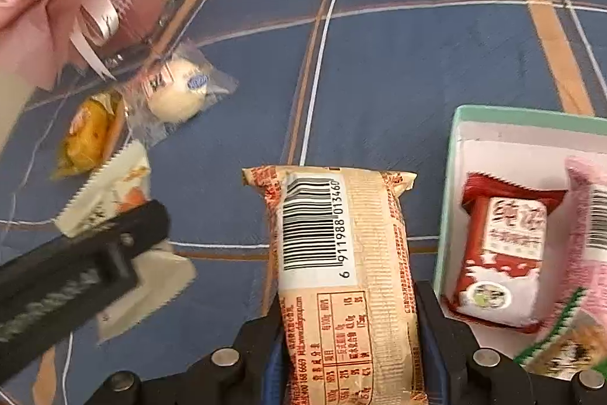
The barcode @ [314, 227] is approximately 0.6 inches in width.
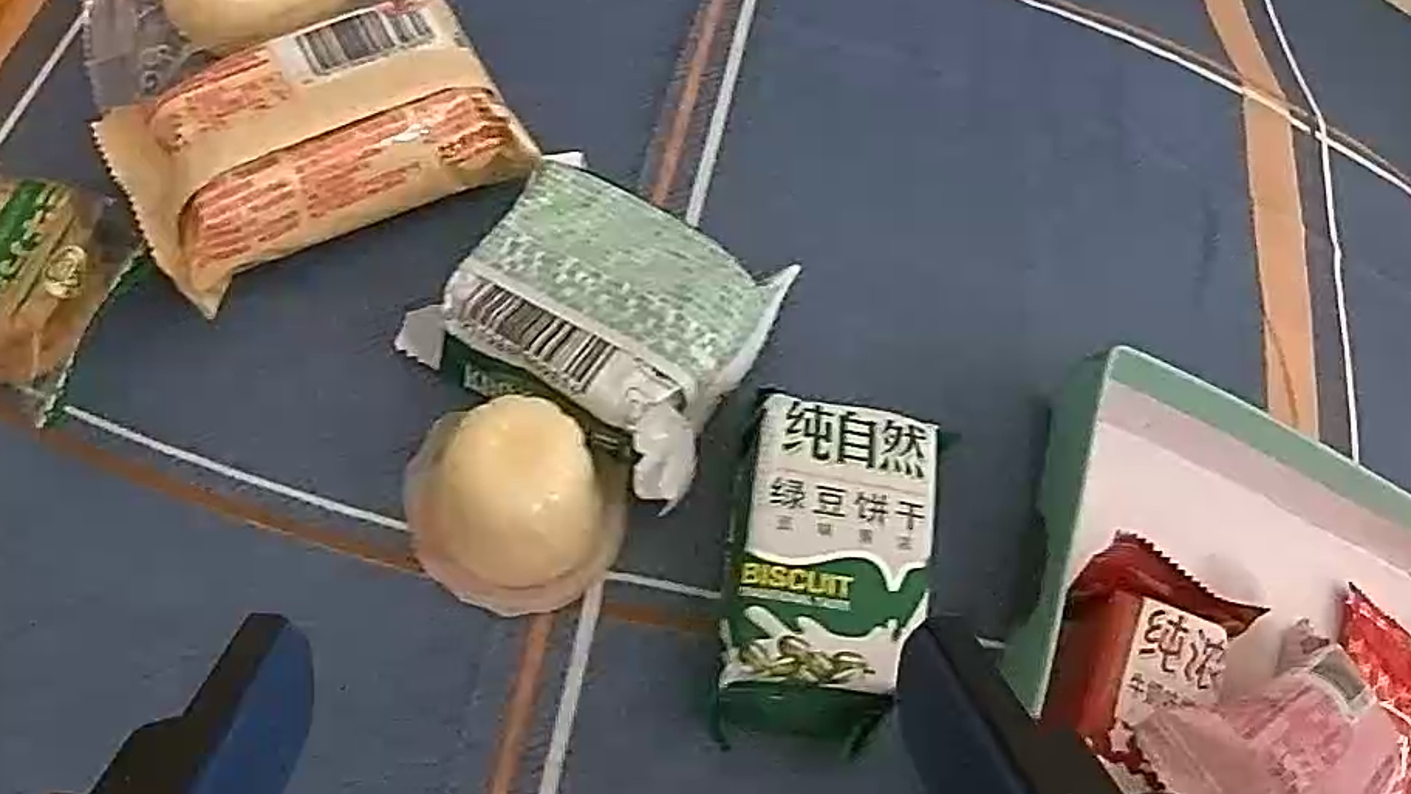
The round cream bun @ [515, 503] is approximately 2.0 inches in width.
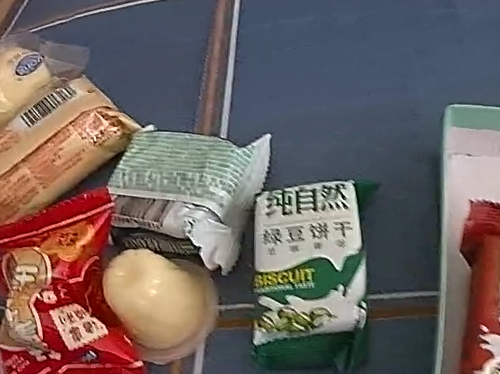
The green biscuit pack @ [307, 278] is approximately 1.7 inches in width.
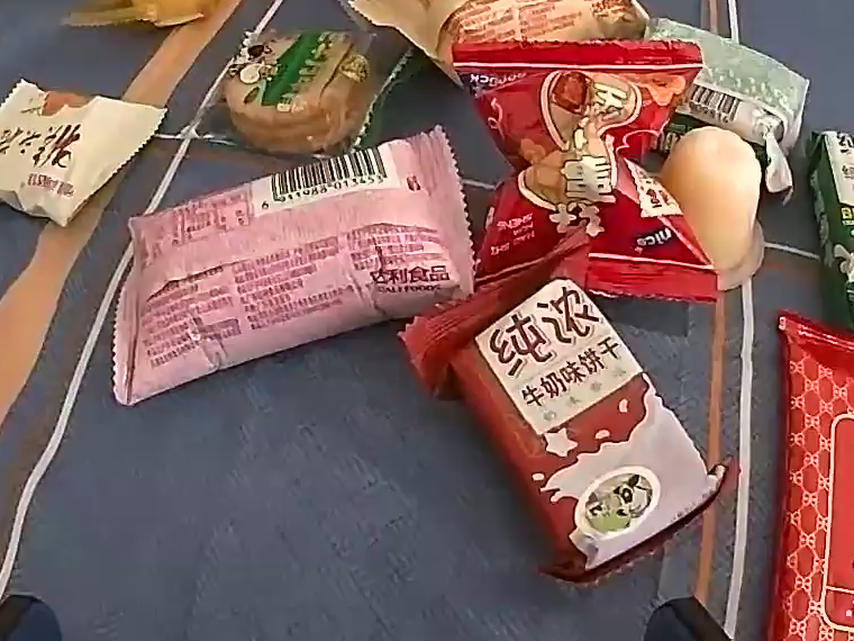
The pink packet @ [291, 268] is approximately 1.9 inches in width.
